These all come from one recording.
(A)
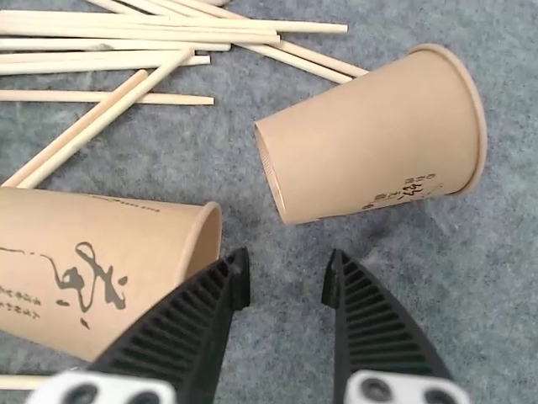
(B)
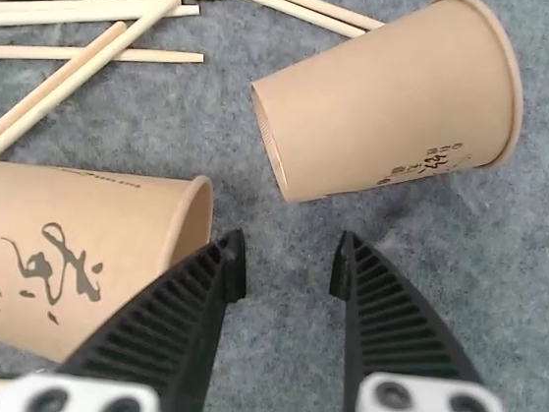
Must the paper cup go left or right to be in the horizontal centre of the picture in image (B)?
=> Left
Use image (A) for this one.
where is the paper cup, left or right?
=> Right
